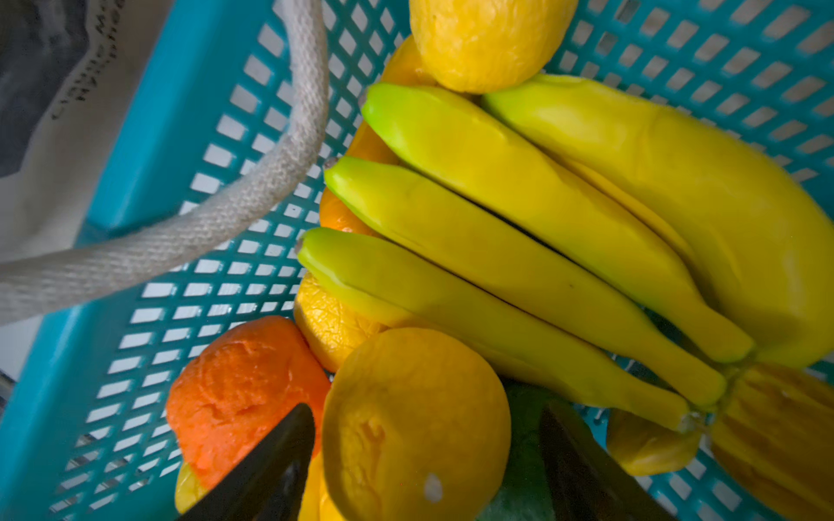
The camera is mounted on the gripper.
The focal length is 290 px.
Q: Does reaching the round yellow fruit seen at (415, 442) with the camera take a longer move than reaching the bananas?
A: no
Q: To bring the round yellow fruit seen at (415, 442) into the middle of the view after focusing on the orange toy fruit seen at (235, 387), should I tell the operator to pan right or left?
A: right
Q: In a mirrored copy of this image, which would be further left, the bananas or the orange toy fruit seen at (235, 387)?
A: the bananas
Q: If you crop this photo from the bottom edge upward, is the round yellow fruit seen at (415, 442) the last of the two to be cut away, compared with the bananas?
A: no
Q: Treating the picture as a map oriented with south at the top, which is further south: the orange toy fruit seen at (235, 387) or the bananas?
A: the bananas
